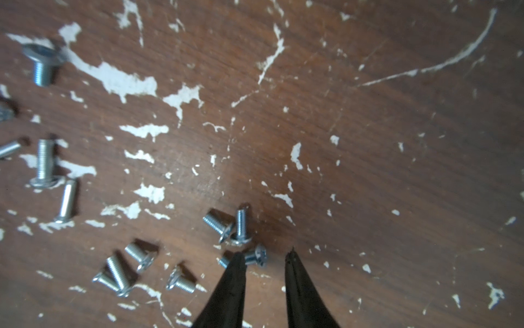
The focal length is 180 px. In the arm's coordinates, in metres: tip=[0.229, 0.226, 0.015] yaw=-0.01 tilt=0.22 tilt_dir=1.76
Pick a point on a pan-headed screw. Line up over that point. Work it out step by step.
Pan-headed screw: pixel (224, 229)
Spot straight below the gripper: (264, 254)
Offset right in the picture ~ -0.021 m
Offset up in the picture ~ 0.018 m
Picture right, in the arm's axes = (cos(yaw), sin(yaw)) = (cos(-0.01), sin(-0.01)) = (1.000, -0.010)
Picture up, in the arm's axes = (-sin(yaw), cos(yaw)) = (0.010, 1.000)
Move = offset right * picture right + offset up * picture up = -0.021 * (1.000, -0.010) + 0.018 * (0.010, 1.000) = (-0.021, 0.018) m
Goal = tip + move = (0.229, 0.226) + (-0.021, 0.018) = (0.208, 0.244) m
Length of the move = sqrt((-0.021)**2 + 0.018**2) = 0.028 m
Lined up before the move (within 0.02 m)? 0.028 >= 0.02, so no
